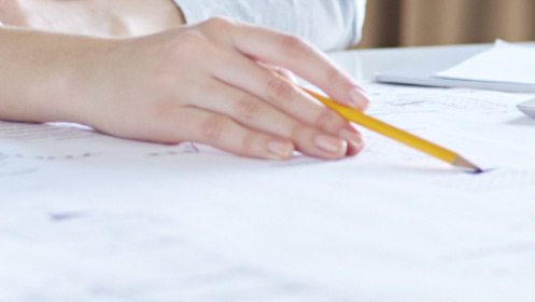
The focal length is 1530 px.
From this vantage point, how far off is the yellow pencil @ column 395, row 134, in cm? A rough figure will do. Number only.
58
